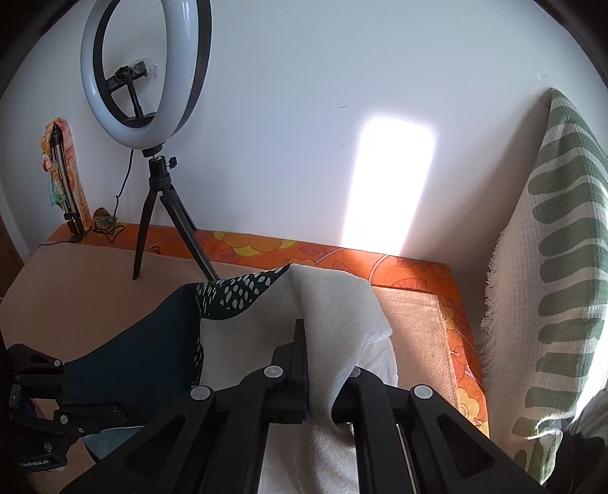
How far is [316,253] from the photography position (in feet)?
1.33

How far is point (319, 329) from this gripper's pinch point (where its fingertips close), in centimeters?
3.7

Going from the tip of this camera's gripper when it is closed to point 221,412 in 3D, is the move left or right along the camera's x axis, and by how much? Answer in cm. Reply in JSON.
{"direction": "left", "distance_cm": 2.8}

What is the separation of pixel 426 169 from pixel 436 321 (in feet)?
0.76

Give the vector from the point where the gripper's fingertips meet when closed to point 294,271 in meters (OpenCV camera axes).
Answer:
(-0.008, -0.032, 0.006)

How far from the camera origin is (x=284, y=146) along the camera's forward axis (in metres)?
0.31

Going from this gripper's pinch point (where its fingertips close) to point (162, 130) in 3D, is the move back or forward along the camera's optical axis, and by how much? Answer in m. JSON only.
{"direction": "forward", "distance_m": 0.042}

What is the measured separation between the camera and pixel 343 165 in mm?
320

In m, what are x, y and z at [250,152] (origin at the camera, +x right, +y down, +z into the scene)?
(-0.087, -0.171, 0.322)

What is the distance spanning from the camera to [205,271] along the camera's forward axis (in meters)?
0.31

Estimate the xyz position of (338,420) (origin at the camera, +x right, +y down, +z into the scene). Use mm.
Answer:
(11, 53, 65)

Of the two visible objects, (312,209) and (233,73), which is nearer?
(233,73)

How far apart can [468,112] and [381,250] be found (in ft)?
0.95

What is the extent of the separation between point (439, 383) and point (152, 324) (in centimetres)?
32.4

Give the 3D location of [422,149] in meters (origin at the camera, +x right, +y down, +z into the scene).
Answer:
(0.168, -0.165, 0.280)

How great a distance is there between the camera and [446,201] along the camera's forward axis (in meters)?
0.33

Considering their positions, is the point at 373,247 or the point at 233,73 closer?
the point at 233,73

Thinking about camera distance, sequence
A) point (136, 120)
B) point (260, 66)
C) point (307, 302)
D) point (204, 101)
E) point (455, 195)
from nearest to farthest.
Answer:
1. point (307, 302)
2. point (136, 120)
3. point (260, 66)
4. point (204, 101)
5. point (455, 195)

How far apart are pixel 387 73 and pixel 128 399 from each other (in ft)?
1.42

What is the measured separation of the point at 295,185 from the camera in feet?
1.16

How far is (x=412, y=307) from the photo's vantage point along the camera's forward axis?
1.079 ft

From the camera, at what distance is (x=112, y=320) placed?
0.26 m

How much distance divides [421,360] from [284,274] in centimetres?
24.0

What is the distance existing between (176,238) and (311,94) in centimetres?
35.6

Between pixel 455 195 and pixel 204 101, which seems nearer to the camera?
pixel 204 101

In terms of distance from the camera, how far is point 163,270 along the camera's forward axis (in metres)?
0.34

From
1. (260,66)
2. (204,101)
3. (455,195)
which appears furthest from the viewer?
(455,195)
